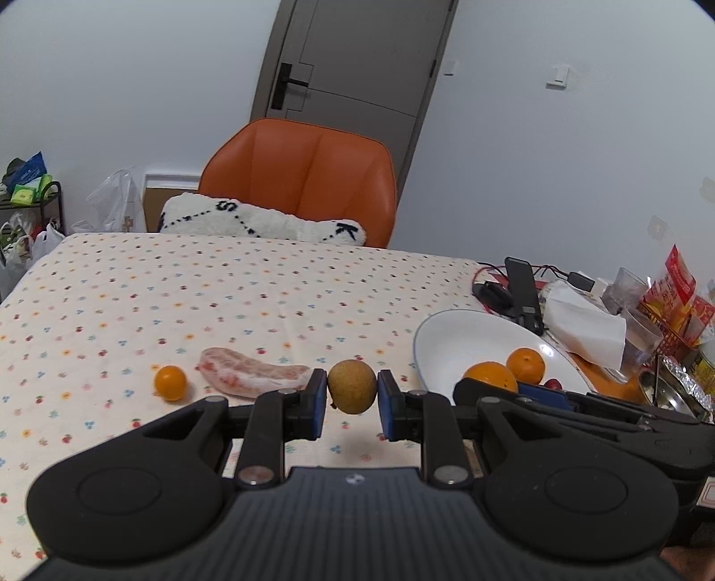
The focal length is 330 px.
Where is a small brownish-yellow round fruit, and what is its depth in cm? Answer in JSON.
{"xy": [352, 387], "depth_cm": 14.7}
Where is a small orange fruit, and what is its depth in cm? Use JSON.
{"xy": [170, 382], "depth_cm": 20.1}
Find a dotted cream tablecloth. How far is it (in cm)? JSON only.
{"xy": [179, 291], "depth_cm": 31.8}
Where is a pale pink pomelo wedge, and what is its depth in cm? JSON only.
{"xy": [250, 373], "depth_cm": 22.7}
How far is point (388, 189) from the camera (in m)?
0.720
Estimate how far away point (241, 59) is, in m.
1.184
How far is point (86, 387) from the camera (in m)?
0.185
